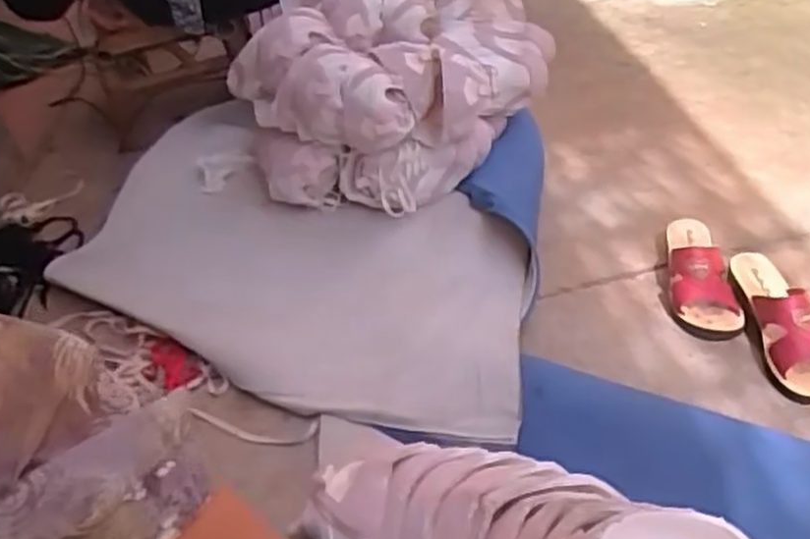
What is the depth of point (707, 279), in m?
1.075
